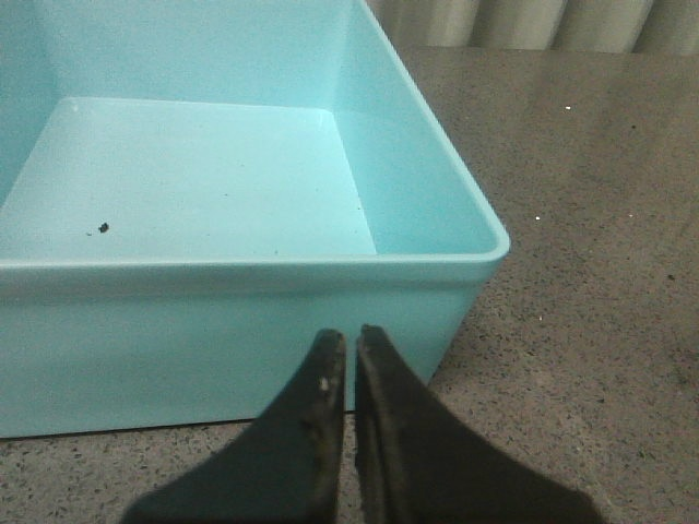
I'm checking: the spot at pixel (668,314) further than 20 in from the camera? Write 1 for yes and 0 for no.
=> 0
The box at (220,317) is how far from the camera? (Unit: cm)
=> 18.1 cm.
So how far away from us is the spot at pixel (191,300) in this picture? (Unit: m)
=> 0.173 m.
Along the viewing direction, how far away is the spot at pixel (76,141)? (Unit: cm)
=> 37.3 cm.
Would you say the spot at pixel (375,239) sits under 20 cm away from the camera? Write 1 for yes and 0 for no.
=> 0
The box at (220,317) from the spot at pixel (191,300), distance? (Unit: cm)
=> 1.2 cm.
